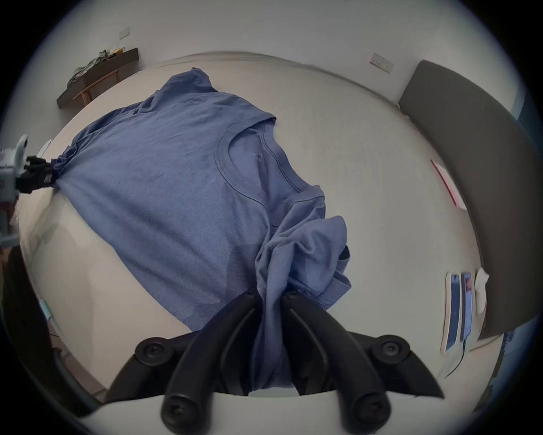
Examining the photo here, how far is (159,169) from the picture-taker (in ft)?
0.551

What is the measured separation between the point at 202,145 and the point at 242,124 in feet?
0.241

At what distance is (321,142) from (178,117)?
0.841 feet

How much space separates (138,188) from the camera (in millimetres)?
152

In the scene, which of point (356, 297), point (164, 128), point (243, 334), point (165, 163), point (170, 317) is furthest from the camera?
point (164, 128)

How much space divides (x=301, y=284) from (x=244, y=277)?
0.049 metres

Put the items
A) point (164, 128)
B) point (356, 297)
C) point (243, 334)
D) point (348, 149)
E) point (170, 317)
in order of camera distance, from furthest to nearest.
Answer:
point (348, 149) → point (164, 128) → point (356, 297) → point (170, 317) → point (243, 334)

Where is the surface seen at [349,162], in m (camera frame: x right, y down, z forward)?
(0.130, -0.091, 0.235)

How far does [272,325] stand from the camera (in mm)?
82

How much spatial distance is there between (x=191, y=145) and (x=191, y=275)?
169 mm

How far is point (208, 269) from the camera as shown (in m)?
0.127

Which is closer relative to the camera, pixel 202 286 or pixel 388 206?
pixel 202 286

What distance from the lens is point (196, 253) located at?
13.2 centimetres

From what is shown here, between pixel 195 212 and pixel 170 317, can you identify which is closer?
pixel 170 317

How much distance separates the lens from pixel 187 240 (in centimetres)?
13.5

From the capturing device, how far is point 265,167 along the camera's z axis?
18.7 cm

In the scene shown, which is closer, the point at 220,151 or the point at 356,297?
the point at 356,297

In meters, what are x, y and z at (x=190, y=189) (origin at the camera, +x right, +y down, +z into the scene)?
(-0.088, -0.032, 0.161)

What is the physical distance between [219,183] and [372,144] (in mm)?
334

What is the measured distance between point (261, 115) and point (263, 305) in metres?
0.279

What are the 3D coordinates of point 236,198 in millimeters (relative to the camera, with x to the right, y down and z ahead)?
(-35, -20, 161)

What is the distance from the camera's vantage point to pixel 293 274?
110 mm

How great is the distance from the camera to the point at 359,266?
0.504 feet
